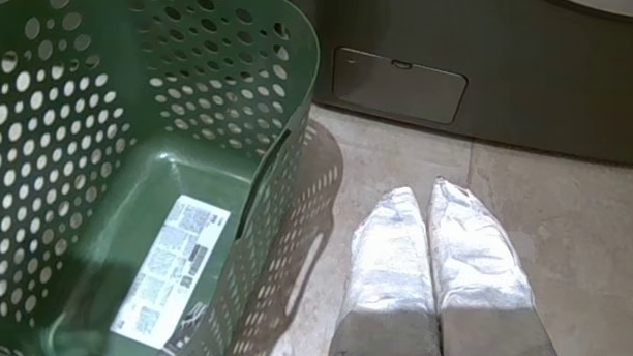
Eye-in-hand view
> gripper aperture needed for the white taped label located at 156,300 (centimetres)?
7.1 cm.
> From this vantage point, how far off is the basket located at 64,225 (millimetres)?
774 mm.
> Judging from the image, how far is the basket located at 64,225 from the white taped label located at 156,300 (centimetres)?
13.8 cm.
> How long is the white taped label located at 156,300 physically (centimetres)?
19.1 cm.
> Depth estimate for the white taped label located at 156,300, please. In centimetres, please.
82.1 cm.
